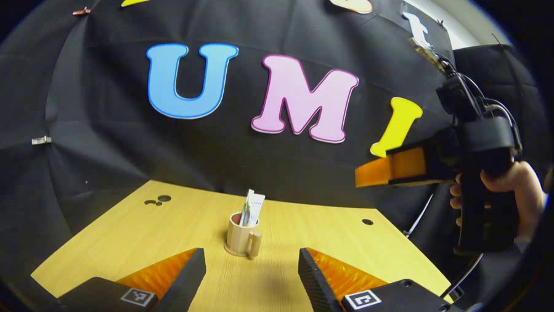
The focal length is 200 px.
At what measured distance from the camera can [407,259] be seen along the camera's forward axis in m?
0.471

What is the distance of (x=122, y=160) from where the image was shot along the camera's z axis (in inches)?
25.02

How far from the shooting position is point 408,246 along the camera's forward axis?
557mm

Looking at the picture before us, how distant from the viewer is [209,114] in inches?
25.54

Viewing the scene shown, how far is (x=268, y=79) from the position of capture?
0.635 meters

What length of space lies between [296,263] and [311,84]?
64.8 centimetres

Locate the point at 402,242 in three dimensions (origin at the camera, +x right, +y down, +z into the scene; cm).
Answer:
(51.0, 37.2, 59.7)

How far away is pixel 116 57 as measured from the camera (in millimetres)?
482

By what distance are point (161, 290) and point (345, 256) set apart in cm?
56.2

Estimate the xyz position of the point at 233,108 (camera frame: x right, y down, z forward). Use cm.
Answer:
(-14.8, -18.9, 65.2)

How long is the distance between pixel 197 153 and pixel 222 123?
168 mm

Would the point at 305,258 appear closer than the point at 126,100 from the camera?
Yes

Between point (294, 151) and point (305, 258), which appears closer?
point (305, 258)

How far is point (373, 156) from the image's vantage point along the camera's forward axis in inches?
30.24

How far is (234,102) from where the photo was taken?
0.646m

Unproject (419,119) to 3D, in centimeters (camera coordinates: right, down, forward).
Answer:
(65.6, -19.1, 71.2)

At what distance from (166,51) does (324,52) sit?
0.570m

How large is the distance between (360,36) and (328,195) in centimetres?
77.8

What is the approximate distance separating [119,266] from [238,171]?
56.5 centimetres

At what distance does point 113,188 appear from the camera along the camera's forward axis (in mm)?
616
